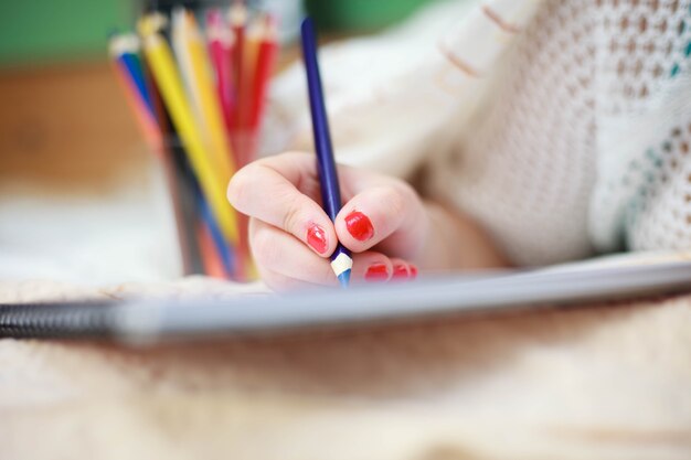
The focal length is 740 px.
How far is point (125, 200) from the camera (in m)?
0.696
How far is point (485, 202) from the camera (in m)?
0.488
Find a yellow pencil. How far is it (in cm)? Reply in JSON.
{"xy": [188, 125], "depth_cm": 52.4}
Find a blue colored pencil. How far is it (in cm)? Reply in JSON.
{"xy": [323, 148], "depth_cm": 37.8}
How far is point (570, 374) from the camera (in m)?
0.277
